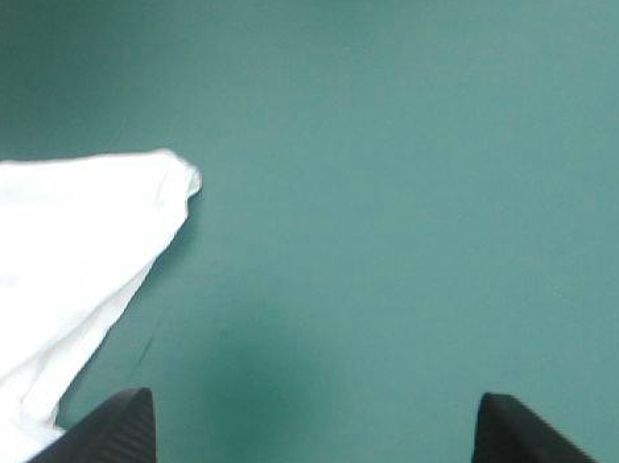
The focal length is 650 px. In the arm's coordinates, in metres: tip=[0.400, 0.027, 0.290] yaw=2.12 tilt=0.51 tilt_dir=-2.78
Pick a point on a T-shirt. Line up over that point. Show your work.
T-shirt: at (21, 272)
Where the gripper would land: (265, 388)
Offset right in the picture ≈ -0.118 m
Offset up in the picture ≈ 0.054 m
Picture right, in the arm's axes = (cos(yaw), sin(yaw)) = (cos(2.12), sin(2.12)) = (-0.522, 0.853)
Picture up, in the arm's axes = (-sin(yaw), cos(yaw)) = (-0.853, -0.522)
Move = offset right × picture right + offset up × picture up = -0.118 × (-0.522, 0.853) + 0.054 × (-0.853, -0.522) = (0.016, -0.129) m
Target = tip + move = (0.400, 0.027) + (0.016, -0.129) = (0.416, -0.102) m
Length of the move = √(0.016² + (-0.129)²) = 0.130 m
Already lined up (within 0.02 m)? 0.130 ≥ 0.02, so no
